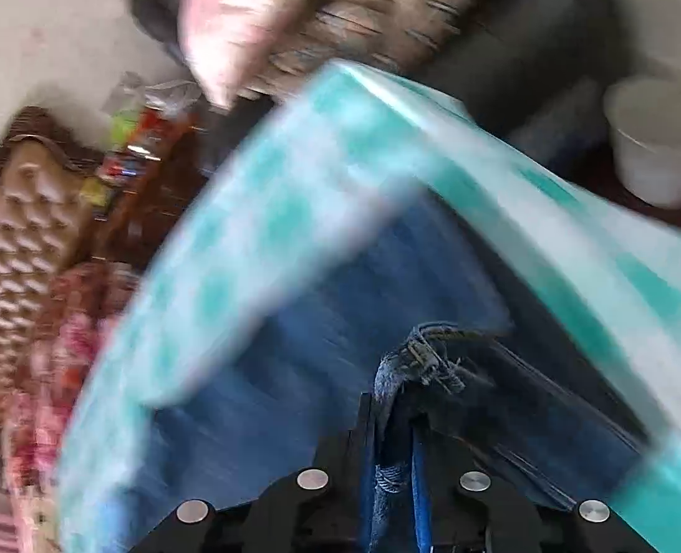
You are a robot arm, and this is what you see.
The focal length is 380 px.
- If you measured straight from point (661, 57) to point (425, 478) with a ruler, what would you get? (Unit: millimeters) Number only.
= 945
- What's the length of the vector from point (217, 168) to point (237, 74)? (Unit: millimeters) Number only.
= 169
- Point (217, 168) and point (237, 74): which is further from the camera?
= point (217, 168)
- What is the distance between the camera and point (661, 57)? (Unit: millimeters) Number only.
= 506
